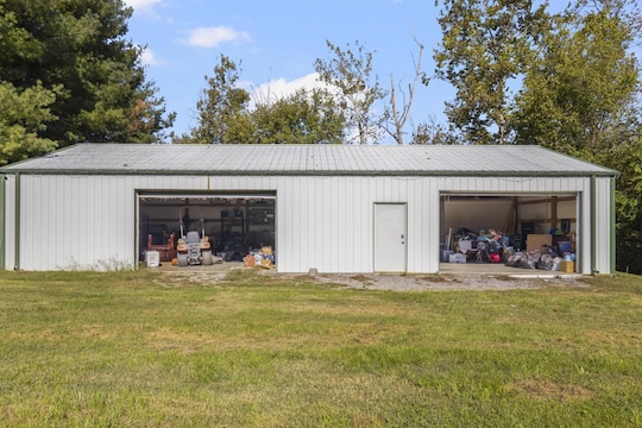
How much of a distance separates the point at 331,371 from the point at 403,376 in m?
0.68

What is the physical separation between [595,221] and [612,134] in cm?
1067

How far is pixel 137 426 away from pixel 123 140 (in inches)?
884

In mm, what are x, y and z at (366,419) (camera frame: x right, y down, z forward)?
(334, 1492, 3544)

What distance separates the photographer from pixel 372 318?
7310mm

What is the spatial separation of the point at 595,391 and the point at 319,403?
2332 mm

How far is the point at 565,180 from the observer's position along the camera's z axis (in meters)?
13.6

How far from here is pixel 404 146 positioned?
17.7 m

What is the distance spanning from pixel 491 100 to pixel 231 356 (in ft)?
77.6

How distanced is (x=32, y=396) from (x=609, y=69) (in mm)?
23745

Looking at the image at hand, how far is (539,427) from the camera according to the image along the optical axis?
3369 mm

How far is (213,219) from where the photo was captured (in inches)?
795

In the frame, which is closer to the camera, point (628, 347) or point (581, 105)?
point (628, 347)

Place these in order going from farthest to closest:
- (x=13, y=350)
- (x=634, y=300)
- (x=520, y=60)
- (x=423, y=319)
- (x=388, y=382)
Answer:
(x=520, y=60), (x=634, y=300), (x=423, y=319), (x=13, y=350), (x=388, y=382)

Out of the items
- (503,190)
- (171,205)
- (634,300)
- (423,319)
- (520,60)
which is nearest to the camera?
(423,319)

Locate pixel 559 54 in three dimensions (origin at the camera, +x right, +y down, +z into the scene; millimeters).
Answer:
(10854, -7271, 22244)

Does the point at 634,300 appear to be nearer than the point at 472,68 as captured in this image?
Yes

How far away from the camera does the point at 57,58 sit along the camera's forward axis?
17863mm

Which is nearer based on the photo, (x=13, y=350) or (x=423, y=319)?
(x=13, y=350)

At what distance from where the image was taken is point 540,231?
61.7ft

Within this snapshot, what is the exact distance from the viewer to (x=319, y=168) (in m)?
13.9

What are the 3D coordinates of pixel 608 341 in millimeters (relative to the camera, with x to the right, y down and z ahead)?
(3463, 1542, 5815)

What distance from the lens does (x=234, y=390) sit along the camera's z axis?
411 centimetres
